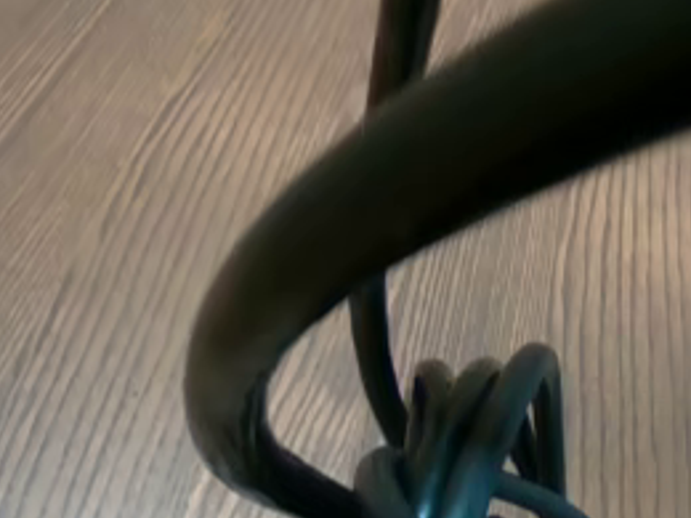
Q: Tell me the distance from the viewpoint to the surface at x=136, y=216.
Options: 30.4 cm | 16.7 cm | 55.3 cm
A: 55.3 cm
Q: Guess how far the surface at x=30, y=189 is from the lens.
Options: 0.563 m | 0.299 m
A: 0.563 m
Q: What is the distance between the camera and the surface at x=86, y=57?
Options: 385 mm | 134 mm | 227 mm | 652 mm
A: 652 mm
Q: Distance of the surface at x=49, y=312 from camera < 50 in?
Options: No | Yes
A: Yes
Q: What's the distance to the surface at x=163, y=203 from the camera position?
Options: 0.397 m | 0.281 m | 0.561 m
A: 0.561 m
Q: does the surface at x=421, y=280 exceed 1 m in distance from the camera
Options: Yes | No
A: No
